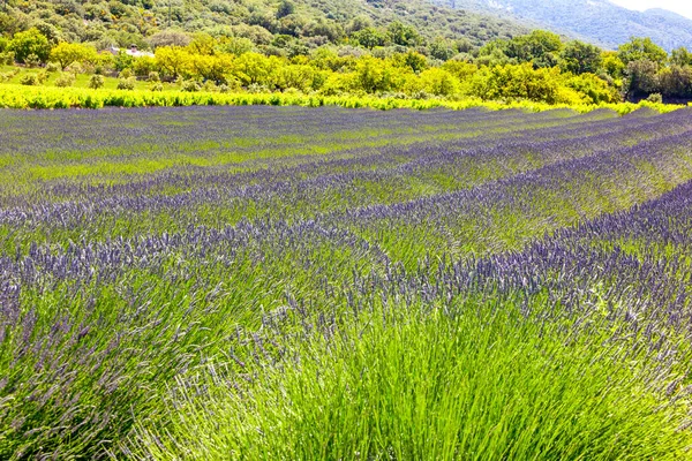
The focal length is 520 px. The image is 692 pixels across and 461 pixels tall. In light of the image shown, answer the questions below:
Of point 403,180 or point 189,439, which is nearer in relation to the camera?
point 189,439

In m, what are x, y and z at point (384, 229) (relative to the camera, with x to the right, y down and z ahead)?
(0.29, 0.00, 3.97)

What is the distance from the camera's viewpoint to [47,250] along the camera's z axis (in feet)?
8.66

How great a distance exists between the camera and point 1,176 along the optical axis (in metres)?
7.56

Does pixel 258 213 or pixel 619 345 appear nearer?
pixel 619 345

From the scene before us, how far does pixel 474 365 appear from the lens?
56.8 inches

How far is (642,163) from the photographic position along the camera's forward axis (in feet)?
29.1

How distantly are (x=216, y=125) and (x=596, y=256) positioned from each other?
51.2 feet

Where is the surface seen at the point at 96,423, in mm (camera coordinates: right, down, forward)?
(-842, 652, 1761)

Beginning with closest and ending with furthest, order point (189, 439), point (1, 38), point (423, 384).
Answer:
1. point (423, 384)
2. point (189, 439)
3. point (1, 38)

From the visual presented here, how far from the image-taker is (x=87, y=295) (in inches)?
82.6

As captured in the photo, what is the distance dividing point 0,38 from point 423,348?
54.9m

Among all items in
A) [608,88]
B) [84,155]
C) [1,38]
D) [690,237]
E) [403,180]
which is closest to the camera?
[690,237]

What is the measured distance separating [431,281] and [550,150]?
28.9 feet

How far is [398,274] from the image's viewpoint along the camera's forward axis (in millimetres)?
2486

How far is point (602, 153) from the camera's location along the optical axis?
9.59m

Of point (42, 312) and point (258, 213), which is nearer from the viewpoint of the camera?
point (42, 312)

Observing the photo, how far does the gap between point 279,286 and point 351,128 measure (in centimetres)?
1450

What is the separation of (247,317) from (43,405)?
3.68 ft

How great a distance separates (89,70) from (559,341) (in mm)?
46639

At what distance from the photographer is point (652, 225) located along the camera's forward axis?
12.1 ft

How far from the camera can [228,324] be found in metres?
2.41

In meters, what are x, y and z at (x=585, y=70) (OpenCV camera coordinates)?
(31.41, -20.97, 68.50)
